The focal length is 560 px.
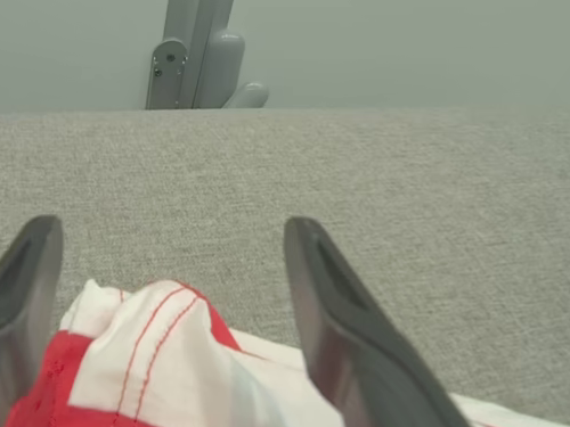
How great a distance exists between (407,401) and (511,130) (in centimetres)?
28.4

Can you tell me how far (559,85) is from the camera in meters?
0.81

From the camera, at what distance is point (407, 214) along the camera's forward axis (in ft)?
0.79

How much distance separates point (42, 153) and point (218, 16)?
37.7 cm

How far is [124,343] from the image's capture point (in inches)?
5.34

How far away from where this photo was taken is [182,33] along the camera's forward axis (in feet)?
1.77

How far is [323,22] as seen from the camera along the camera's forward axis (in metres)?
0.60

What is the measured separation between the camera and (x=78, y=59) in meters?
0.51

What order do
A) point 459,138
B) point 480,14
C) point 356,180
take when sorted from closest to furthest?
point 356,180 < point 459,138 < point 480,14

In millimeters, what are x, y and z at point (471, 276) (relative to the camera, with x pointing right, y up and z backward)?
(65, -23, -220)

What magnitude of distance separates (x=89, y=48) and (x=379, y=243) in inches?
15.72

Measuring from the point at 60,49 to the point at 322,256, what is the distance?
1.570ft

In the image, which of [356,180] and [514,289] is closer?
[514,289]

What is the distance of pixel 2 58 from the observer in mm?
477

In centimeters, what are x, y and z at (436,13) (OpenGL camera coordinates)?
(15.9, 21.7, -64.7)

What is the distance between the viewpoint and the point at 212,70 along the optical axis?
58.5cm

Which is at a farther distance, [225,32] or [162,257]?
[225,32]

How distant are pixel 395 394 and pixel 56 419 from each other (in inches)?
3.41

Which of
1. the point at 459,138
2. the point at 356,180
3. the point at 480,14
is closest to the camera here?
the point at 356,180

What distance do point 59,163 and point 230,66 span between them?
1.333ft

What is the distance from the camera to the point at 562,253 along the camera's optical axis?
9.77 inches

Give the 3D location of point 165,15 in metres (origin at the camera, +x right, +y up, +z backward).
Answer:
(-0.112, 0.190, -0.518)

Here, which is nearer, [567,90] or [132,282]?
[132,282]
